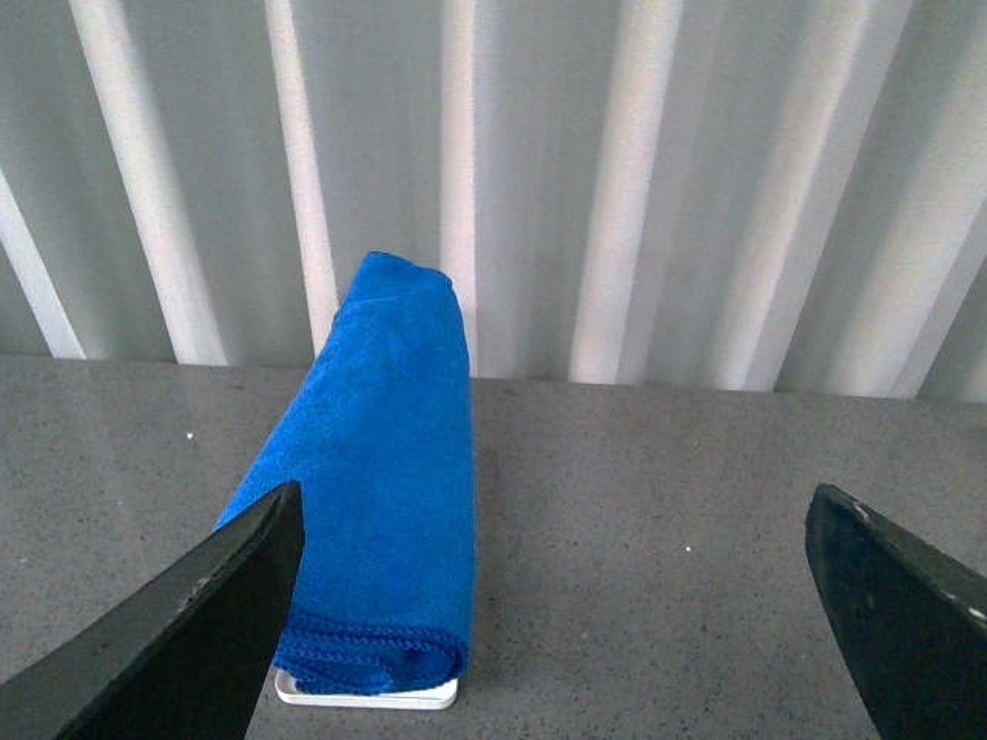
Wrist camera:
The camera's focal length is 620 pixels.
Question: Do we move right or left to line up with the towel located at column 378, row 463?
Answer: Left

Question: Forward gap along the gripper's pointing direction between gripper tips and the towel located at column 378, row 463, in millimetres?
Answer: 188 millimeters

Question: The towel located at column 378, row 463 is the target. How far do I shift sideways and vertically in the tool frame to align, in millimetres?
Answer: 70 millimeters left / 136 millimeters down

